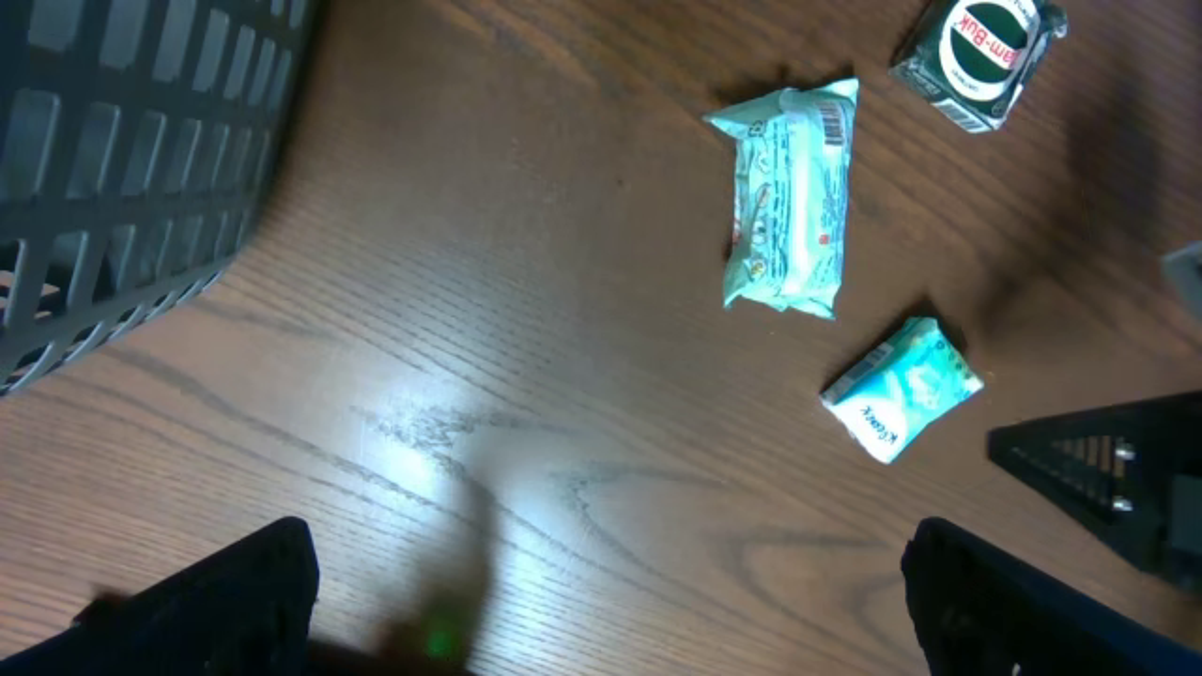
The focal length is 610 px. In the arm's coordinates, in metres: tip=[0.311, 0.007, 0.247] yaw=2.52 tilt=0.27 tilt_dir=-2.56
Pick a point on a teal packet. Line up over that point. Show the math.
Teal packet: at (791, 128)
Where the gripper would land: (559, 307)
Offset right in the picture ≈ 0.113 m
Offset up in the picture ≈ 0.095 m
Picture right, in the arm's axes = (cos(yaw), sin(yaw)) = (cos(2.52), sin(2.52)) = (-0.813, 0.582)
Picture up, in the arm's axes = (-sin(yaw), cos(yaw)) = (-0.582, -0.813)
Move = offset right × picture right + offset up × picture up = 0.113 × (-0.813, 0.582) + 0.095 × (-0.582, -0.813) = (-0.147, -0.011) m
Target = tip + move = (0.311, 0.007) + (-0.147, -0.011) = (0.164, -0.004) m
Length of the move = √((-0.147)² + (-0.011)²) = 0.147 m
Already lined up (within 0.02 m)? 0.147 ≥ 0.02, so no
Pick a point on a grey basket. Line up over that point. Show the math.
Grey basket: at (147, 83)
Where the gripper would land: (559, 307)
Offset right in the picture ≈ -0.119 m
Offset up in the picture ≈ 0.087 m
Picture right, in the arm's axes = (cos(yaw), sin(yaw)) = (cos(2.52), sin(2.52)) = (-0.813, 0.582)
Picture up, in the arm's axes = (-sin(yaw), cos(yaw)) = (-0.582, -0.813)
Move = offset right × picture right + offset up × picture up = -0.119 × (-0.813, 0.582) + 0.087 × (-0.582, -0.813) = (0.046, -0.140) m
Target = tip + move = (0.311, 0.007) + (0.046, -0.140) = (0.357, -0.133) m
Length of the move = √(0.046² + (-0.140)²) = 0.147 m
Already lined up (within 0.02 m)? 0.147 ≥ 0.02, so no
